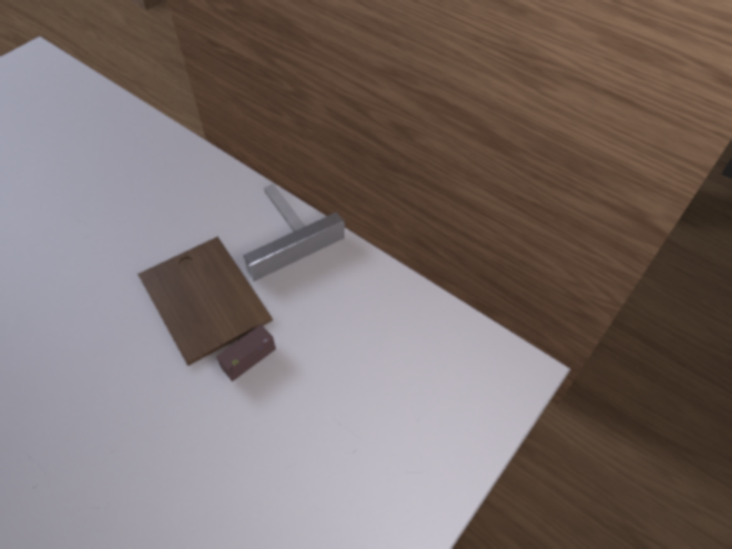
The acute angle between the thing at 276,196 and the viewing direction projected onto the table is 33 deg.
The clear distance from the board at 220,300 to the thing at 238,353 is 1.6 cm.
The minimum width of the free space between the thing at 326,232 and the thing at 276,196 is 0.9 cm.
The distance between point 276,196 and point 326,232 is 11.8 cm.
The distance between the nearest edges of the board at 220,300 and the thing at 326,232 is 0.7 cm.
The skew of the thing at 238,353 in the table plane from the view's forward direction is 48 deg.
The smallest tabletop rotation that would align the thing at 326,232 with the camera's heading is 58 deg.
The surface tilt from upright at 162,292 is 90 deg.
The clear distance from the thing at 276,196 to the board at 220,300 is 9.5 cm.
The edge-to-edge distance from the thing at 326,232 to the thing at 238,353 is 8.8 cm.
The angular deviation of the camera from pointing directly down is 35 deg.
